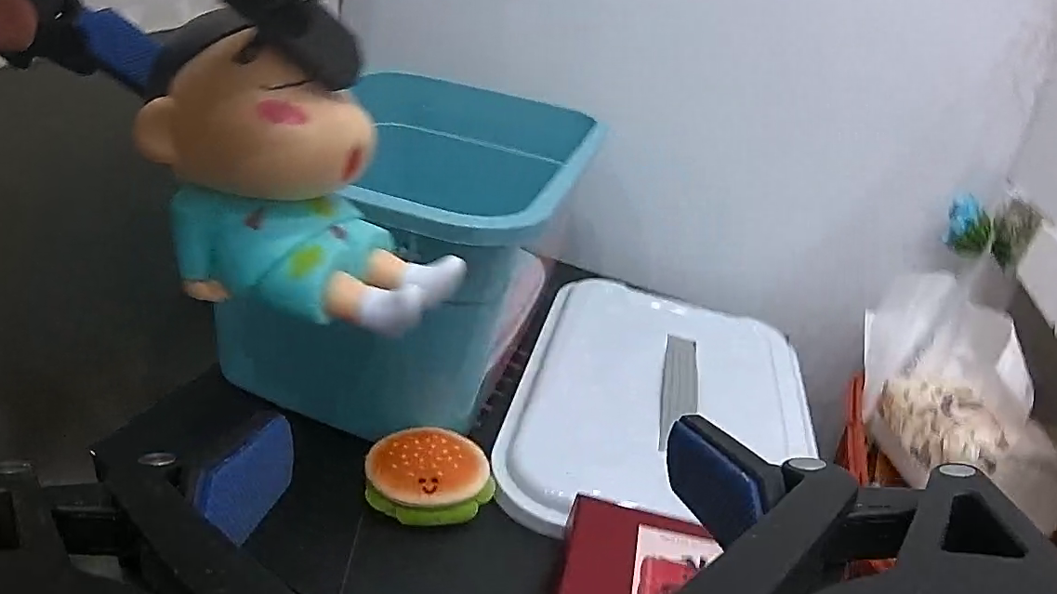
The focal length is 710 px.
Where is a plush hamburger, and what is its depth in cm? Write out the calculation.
Position in the image: (424, 476)
Opposite edges: (366, 476), (491, 476)
Size in pixels = 491 - 366 = 125 px
Physical size: about 5.0 cm
Depth = focal length * physical size / size in pixels = 710 * 5.0 / 125 = 28.4 cm
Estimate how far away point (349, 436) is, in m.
0.31
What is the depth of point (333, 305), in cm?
19.8
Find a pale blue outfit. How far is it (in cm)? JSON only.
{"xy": [279, 254], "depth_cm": 19.5}
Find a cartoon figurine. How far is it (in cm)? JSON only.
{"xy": [258, 144], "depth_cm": 17.3}
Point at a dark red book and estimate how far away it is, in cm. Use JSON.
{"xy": [625, 564], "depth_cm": 22.3}
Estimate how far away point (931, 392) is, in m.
0.30
